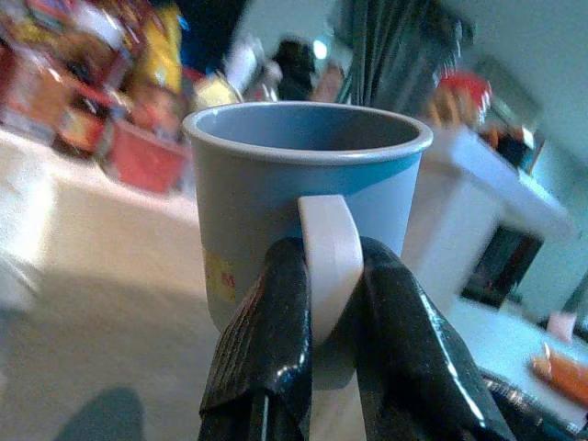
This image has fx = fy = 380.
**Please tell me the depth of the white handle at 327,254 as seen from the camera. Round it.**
7 cm.

